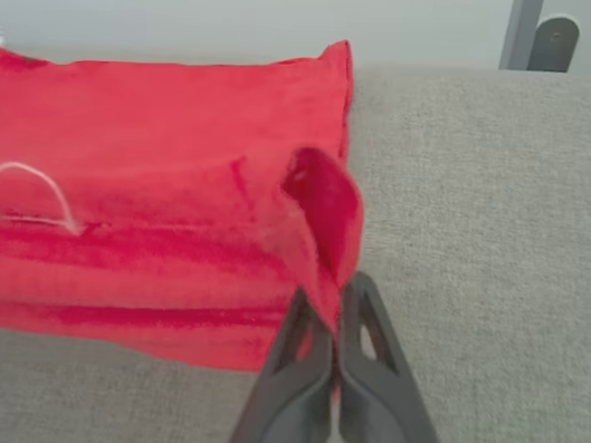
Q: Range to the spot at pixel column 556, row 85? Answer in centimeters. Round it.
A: 33 cm.
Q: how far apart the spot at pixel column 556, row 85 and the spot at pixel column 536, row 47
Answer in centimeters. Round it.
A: 29 cm.
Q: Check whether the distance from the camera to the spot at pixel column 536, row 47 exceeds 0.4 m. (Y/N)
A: Y.
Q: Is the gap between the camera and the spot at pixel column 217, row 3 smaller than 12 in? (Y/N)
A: N.
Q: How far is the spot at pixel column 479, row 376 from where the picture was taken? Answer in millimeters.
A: 219 mm.
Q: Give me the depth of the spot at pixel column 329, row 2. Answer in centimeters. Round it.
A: 51 cm.
